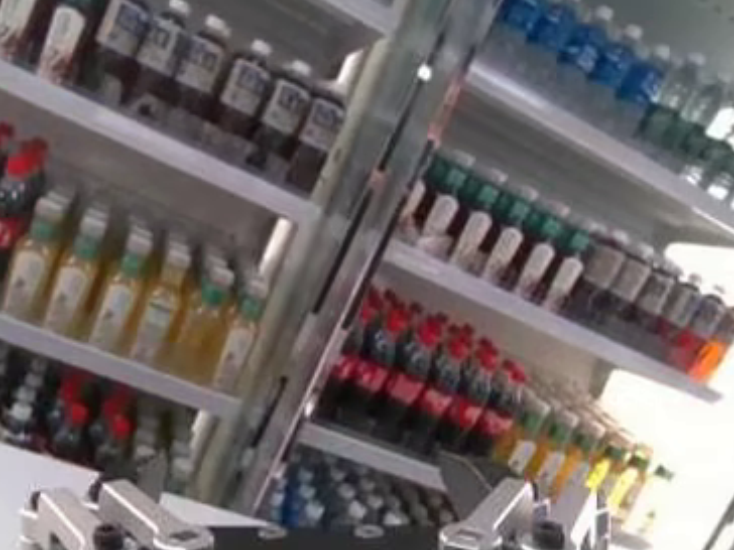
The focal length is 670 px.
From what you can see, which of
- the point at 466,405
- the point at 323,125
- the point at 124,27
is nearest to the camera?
the point at 124,27

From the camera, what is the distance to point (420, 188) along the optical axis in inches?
47.82

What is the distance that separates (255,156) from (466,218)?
411 mm

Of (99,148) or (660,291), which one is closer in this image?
(99,148)

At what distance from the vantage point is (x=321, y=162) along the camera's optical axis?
3.738 ft

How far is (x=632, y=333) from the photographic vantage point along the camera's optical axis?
4.742 ft

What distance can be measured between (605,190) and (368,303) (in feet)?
2.226

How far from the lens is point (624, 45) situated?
1346mm

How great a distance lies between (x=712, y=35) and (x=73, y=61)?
4.765ft

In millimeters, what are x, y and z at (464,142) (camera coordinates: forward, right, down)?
(1510, 205, -288)

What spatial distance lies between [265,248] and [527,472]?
709 millimetres

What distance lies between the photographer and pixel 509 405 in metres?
1.330

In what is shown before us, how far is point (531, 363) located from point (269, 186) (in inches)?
37.00

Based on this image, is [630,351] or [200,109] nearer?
[200,109]

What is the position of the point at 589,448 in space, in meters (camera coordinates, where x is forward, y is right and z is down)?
(1.406, 0.442, 0.351)

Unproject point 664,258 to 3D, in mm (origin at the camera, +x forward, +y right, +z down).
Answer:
(1451, 593, -30)

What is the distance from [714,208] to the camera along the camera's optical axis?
1.448m

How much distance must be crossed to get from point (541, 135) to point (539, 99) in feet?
0.360

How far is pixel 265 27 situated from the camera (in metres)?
1.279

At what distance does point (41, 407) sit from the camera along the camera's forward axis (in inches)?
42.50

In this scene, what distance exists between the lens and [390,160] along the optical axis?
103.4 cm

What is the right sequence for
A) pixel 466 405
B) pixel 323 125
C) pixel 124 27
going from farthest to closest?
pixel 466 405 > pixel 323 125 > pixel 124 27

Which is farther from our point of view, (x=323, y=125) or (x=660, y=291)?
(x=660, y=291)
